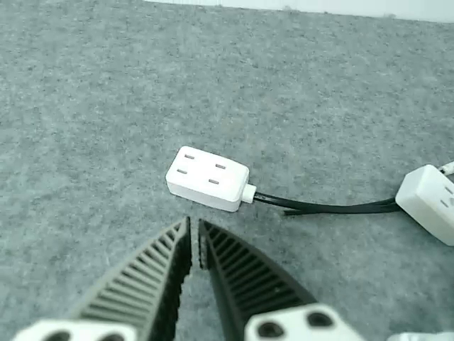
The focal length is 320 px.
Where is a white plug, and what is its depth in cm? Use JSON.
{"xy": [208, 179], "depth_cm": 20.2}
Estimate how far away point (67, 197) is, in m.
0.209
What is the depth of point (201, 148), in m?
0.242
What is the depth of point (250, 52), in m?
0.317
